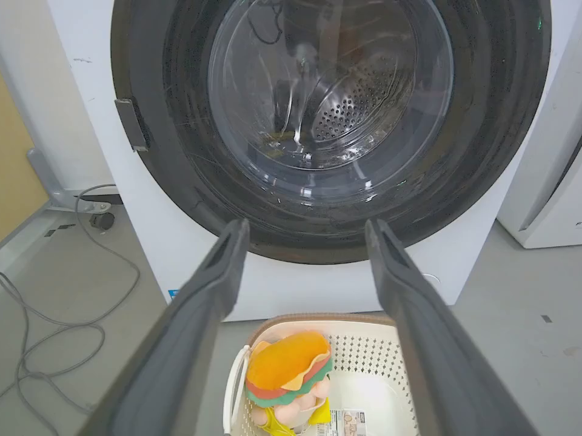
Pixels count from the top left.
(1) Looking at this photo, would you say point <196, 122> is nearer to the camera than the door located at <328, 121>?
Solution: yes
